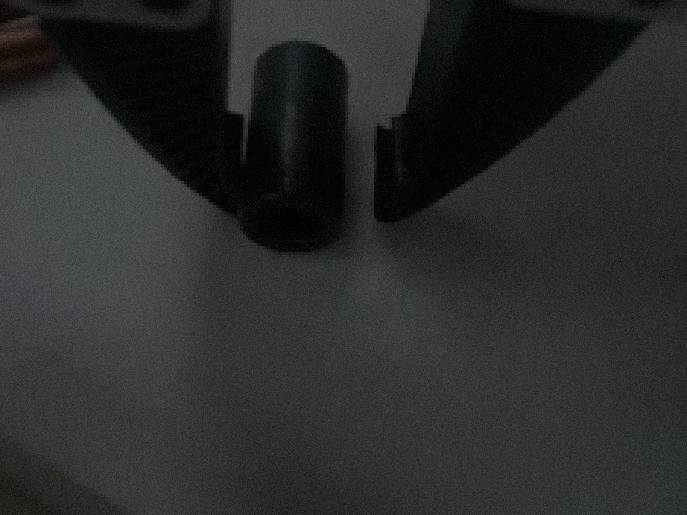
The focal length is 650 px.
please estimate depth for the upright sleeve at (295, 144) 4.3 in.
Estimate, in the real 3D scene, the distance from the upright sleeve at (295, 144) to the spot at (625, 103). 2.6 in.
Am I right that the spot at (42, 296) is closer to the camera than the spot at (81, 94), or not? Yes.
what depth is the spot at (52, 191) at 4.3 in.
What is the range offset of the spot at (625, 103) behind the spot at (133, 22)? 1.9 in.
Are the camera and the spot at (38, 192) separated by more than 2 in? Yes.
